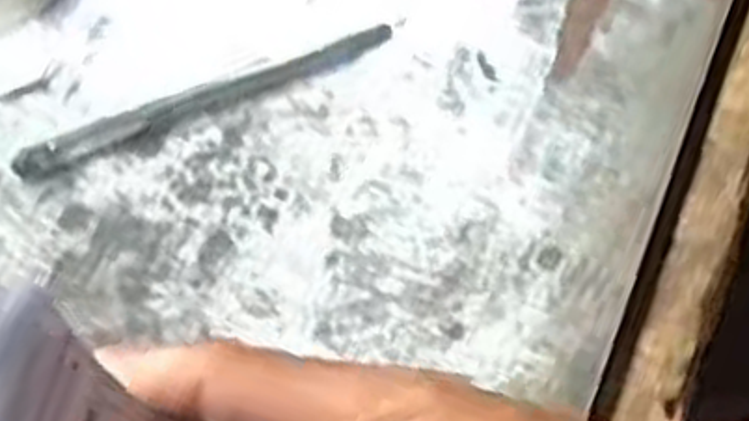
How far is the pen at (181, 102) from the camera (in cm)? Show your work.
Edge pixels: (13, 169), (391, 28)
Actual size across the line of sight ≈ 13.7 cm
Size in pixels = √((391 - 13)² + (169 - 28)²) = 403 px
Focal length ≈ 1330 px
Distance from the camera = focal length × actual size / size in pixels = 1330 × 13.7 / 403 = 45.2 cm
